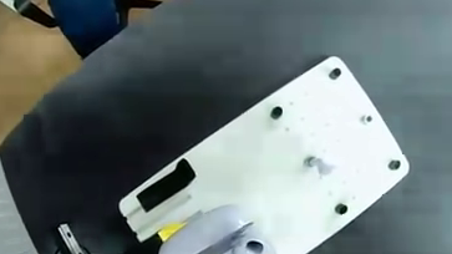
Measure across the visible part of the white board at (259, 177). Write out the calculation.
Real size ≈ 15.8 cm
Endpoints: (224, 126), (309, 250)
Size in pixels = sqrt((309 - 224)^2 + (250 - 126)^2) = 150 px
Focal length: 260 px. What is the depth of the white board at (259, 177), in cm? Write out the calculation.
Distance = focal length * real size / size in pixels = 260 * 15.8 / 150 = 27.4 cm
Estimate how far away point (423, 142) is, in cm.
27.3
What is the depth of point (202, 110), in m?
0.28
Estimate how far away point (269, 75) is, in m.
0.28
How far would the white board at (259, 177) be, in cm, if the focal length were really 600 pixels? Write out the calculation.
Distance = focal length * real size / size in pixels = 600 * 15.8 / 150 = 63.2 cm
